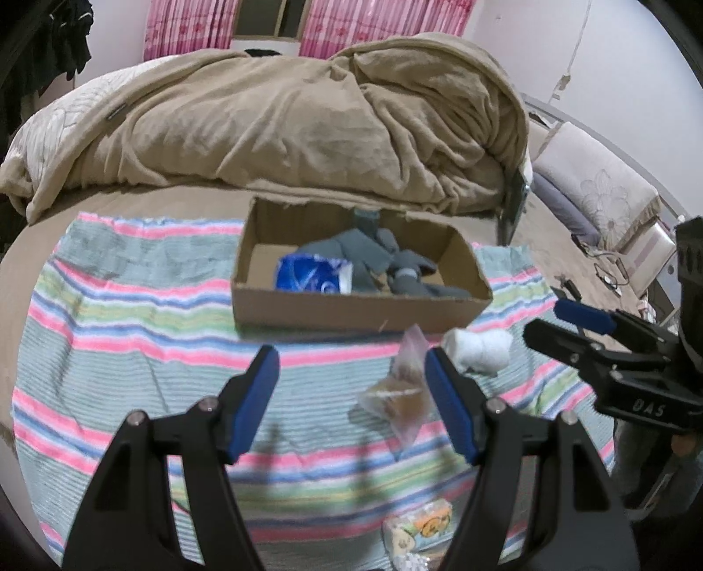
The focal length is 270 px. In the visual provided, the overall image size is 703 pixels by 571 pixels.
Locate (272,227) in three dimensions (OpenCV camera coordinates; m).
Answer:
(-0.088, -0.065, 0.295)

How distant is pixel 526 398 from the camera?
0.258m

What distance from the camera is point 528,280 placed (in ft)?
1.421

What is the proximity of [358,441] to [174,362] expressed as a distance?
17.6cm

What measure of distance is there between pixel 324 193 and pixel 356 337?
30.3 centimetres

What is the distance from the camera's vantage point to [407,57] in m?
0.383

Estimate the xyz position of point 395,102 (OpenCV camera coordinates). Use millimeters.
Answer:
(91, -359, 437)

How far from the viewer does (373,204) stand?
0.501 metres

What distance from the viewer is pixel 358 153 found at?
437mm

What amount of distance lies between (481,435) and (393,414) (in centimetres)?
13.9

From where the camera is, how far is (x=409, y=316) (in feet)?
0.826

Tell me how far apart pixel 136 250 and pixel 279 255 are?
0.192 m

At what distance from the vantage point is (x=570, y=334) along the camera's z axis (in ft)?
0.361

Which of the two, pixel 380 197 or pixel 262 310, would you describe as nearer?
pixel 262 310

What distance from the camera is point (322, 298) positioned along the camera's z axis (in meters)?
0.211

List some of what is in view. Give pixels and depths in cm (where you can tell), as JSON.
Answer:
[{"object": "open cardboard box", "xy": [351, 315], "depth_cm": 23.9}, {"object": "heaped tan blanket", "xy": [285, 117], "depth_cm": 38.7}, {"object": "striped cloth", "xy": [132, 330], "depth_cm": 19.8}, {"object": "small colourful packet", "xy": [417, 528]}, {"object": "blue tissue pack", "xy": [313, 275], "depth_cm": 25.2}, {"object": "white sock roll", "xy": [479, 348], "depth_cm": 24.8}]

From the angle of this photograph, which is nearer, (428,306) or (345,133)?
(428,306)

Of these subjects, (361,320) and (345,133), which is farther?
(345,133)
